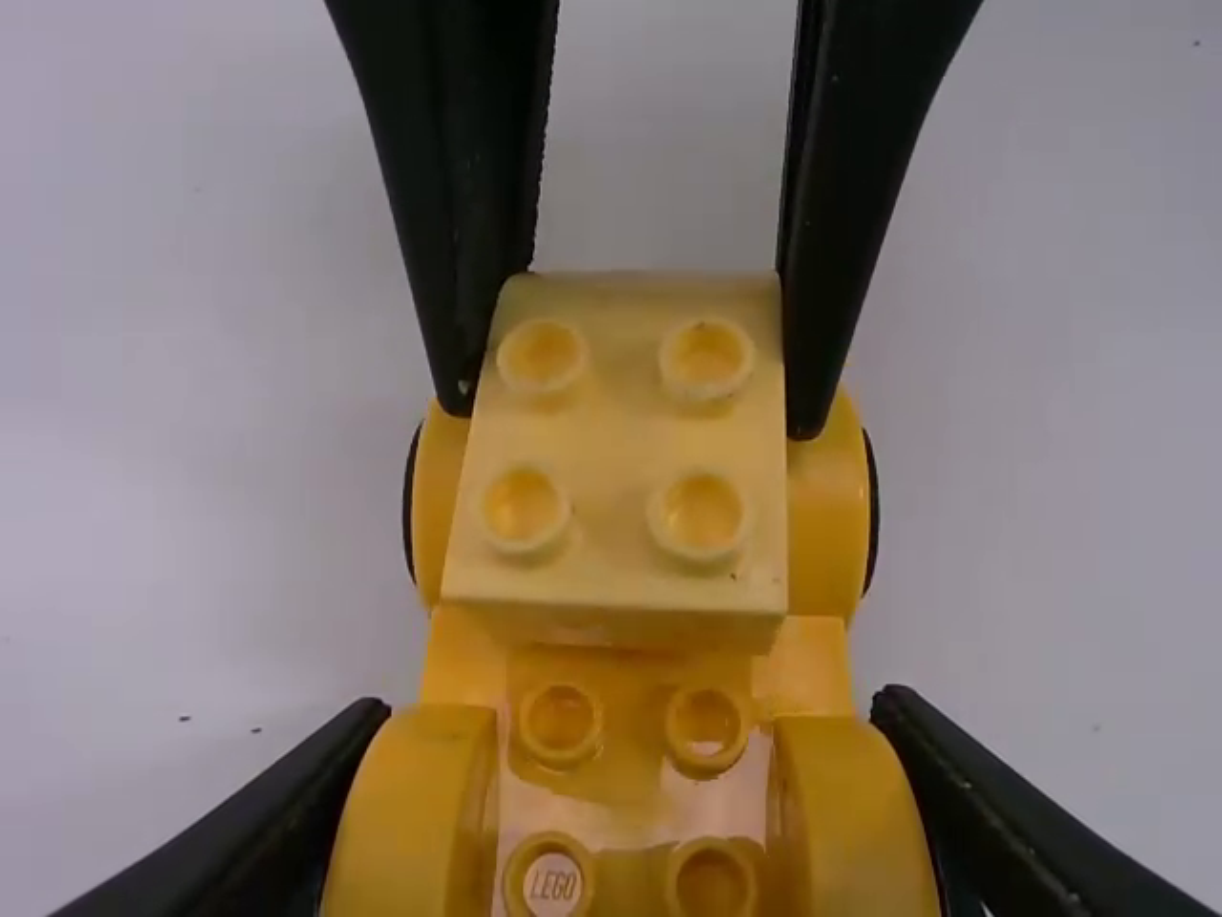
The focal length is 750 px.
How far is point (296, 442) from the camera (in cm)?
13.2
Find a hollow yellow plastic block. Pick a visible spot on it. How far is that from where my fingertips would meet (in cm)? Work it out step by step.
Where the fingertips would meet: pixel (631, 736), depth ≈ 9.5 cm
Hollow yellow plastic block: pixel (621, 520), depth ≈ 7.6 cm
Ahead = object depth - fingertip depth = 7.6 - 9.5 = -1.9 cm
Right of the fingertips ≈ -0.1 cm
Down from the fingertips ≈ -2.9 cm
Straight-line distance = √(ahead² + right² + down²) = √((-1.9)² + (-0.1)² + (-2.9)²) = 3.5 cm
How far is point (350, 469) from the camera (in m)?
0.13
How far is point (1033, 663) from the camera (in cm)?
11.0
